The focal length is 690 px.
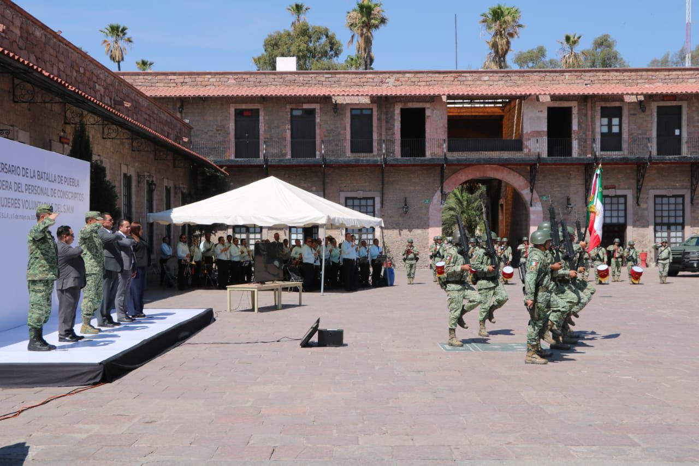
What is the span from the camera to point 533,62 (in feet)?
222

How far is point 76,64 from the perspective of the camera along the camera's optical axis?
1565cm

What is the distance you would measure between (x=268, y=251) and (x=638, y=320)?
719 cm

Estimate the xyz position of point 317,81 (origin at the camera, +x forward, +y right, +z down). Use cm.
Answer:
(3070, -145, -674)

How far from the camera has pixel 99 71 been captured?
673 inches

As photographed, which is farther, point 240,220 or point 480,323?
point 240,220

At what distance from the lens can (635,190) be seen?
98.9ft

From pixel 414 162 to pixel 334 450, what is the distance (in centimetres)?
2500

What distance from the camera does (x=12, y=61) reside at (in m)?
9.85

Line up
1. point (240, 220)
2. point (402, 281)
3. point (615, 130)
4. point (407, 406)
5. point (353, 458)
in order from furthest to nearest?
point (615, 130), point (402, 281), point (240, 220), point (407, 406), point (353, 458)

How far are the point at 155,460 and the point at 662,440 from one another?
3583 mm

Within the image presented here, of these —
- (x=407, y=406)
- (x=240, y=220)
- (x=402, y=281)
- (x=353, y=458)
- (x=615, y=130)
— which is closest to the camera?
(x=353, y=458)

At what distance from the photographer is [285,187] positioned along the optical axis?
58.5 feet

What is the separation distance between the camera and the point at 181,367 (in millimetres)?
7926

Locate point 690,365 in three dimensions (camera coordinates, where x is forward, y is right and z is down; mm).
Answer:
(7941, 3931, 1529)

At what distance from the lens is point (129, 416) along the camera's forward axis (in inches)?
227

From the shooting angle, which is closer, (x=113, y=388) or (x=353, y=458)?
(x=353, y=458)

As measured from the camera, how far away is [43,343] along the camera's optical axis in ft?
25.9

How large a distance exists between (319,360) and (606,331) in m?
5.12

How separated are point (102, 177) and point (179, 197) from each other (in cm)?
995

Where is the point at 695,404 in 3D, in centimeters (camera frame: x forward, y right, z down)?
(608, 306, 151)

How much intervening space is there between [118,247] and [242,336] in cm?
237

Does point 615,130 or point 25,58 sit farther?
point 615,130
